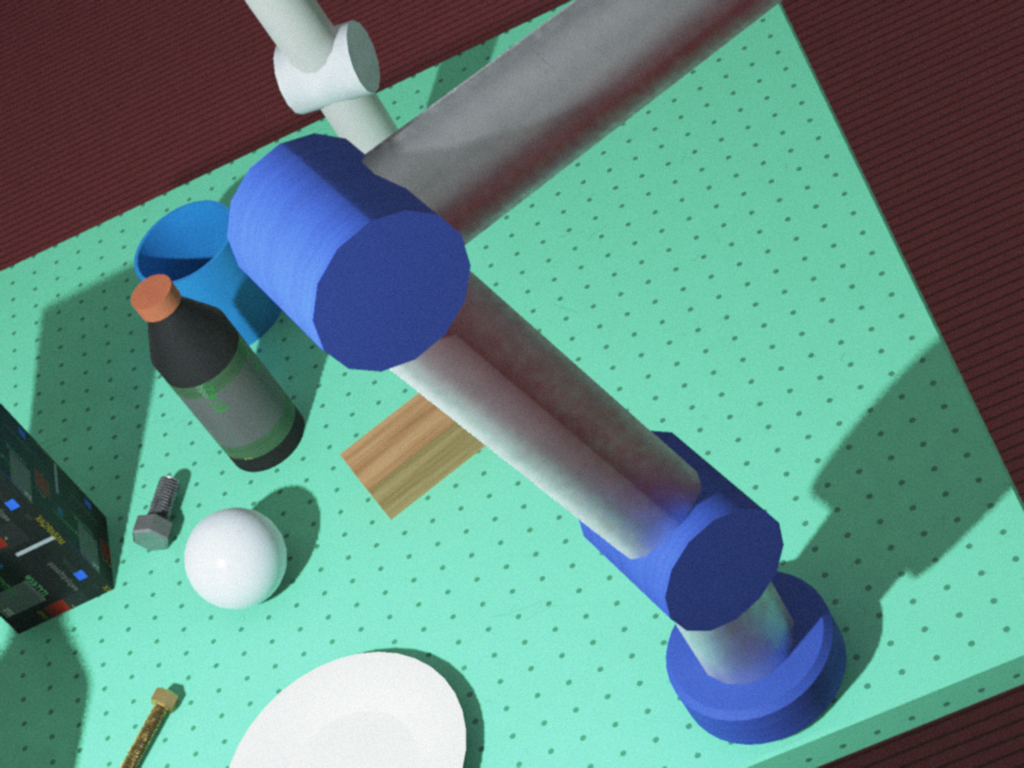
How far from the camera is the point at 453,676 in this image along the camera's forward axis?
130.8cm

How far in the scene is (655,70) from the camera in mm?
955

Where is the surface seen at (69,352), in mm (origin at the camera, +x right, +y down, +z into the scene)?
(-345, -25, 1662)

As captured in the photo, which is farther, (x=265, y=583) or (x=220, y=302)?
(x=220, y=302)

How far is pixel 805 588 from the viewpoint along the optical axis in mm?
1200

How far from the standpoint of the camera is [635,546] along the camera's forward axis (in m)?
1.07

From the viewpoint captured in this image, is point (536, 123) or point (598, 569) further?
point (598, 569)

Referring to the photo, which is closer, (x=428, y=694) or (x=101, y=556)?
(x=428, y=694)

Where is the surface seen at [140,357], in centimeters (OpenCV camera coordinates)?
(-28.3, -2.0, 162.3)

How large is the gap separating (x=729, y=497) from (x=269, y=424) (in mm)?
475

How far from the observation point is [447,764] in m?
1.25

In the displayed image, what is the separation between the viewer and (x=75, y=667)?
4.737 ft

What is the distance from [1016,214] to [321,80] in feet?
3.20

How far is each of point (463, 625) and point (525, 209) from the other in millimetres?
357

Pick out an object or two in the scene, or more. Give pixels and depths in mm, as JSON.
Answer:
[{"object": "bolt", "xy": [150, 725], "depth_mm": 1368}]

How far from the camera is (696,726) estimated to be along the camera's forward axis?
1214 millimetres

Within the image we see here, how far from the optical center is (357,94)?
1486 millimetres

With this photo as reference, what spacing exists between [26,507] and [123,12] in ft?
6.14
